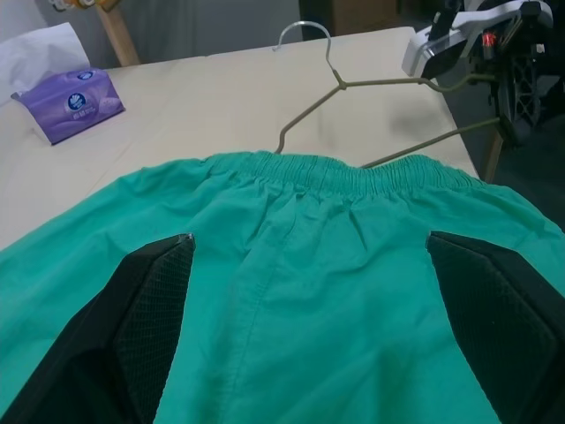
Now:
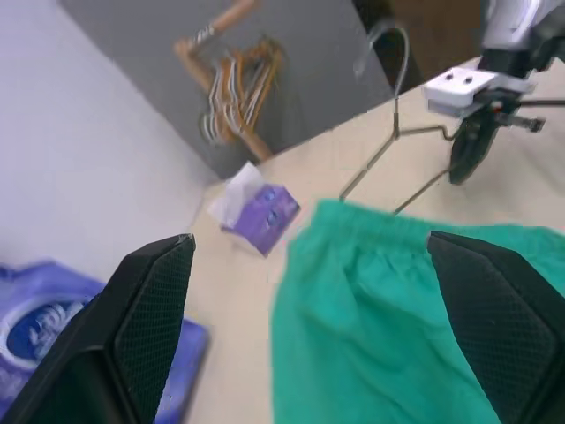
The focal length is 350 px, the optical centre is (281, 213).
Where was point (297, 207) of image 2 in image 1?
[120, 106]
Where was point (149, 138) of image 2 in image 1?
out of view
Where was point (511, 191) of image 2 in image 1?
[318, 126]
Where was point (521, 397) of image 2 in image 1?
on the gripper
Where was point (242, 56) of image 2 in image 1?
out of view
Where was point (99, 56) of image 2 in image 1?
out of view
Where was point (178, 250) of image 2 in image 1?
on the gripper
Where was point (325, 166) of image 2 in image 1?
[176, 80]
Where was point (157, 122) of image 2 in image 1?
out of view
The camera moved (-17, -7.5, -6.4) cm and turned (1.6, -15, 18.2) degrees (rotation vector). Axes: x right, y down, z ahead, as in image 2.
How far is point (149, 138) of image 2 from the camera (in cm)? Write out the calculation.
Same point in image 1: out of view, so can't triangulate
Depth ≈ 84.9 cm
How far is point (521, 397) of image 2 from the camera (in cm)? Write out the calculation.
Same point in image 1: it moves with the camera, so can't triangulate
Depth ≈ 6.5 cm
